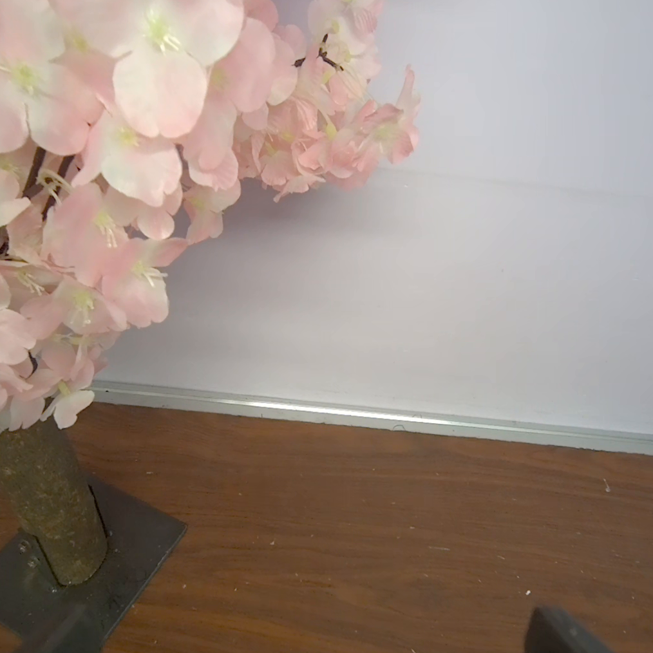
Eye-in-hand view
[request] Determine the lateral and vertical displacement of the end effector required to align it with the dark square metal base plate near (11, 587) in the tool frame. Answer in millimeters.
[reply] It's 260 millimeters to the left and 250 millimeters down in the gripper's frame.
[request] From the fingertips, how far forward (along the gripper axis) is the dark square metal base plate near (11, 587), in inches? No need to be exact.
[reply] Approximately 8 inches.
